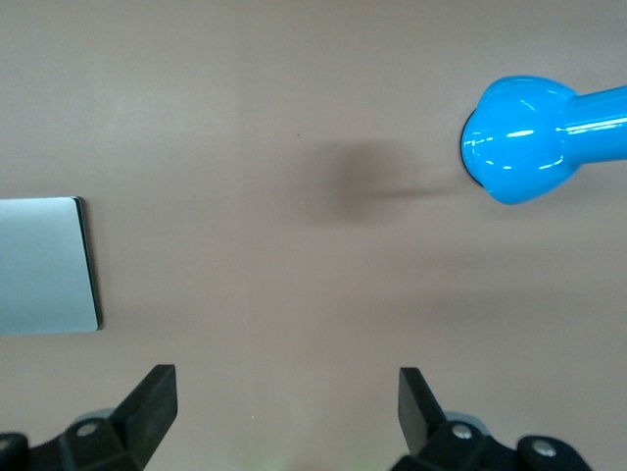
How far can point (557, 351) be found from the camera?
0.629 meters

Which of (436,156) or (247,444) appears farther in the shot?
(247,444)

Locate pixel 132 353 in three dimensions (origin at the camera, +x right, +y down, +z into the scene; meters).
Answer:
(-0.296, 0.188, 0.609)

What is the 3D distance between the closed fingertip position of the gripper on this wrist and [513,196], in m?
0.301

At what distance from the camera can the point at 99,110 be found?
540mm

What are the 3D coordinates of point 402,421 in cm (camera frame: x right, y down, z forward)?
(3.2, 6.9, 14.2)

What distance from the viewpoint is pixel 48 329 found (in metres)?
0.589

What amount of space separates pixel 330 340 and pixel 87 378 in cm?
40.2

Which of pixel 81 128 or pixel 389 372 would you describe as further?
pixel 389 372

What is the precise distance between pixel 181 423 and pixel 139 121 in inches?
19.29

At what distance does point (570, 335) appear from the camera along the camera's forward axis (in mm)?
624

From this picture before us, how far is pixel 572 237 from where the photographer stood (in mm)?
594

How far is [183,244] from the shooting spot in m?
0.579

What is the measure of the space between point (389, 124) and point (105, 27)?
1.381 ft

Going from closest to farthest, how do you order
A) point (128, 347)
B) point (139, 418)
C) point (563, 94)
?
point (139, 418) → point (563, 94) → point (128, 347)

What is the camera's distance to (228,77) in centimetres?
53.7

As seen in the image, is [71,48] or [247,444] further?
[247,444]

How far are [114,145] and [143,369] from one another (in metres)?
0.355

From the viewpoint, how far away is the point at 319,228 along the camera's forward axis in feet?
1.903

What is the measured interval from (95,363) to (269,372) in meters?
0.283

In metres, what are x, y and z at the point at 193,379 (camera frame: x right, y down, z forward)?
(-0.201, 0.233, 0.619)

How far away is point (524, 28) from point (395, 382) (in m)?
0.571

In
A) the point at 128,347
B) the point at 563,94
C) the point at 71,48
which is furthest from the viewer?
the point at 128,347

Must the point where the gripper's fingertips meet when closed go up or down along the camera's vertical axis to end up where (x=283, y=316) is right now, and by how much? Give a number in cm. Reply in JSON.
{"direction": "down", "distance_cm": 6.6}

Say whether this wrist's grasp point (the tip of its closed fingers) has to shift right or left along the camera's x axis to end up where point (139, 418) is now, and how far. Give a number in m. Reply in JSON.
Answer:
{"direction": "left", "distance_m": 0.045}

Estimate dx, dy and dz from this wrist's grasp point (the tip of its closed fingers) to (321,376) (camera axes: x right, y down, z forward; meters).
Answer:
(0.020, 0.170, 0.461)

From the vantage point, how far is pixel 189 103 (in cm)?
54.2
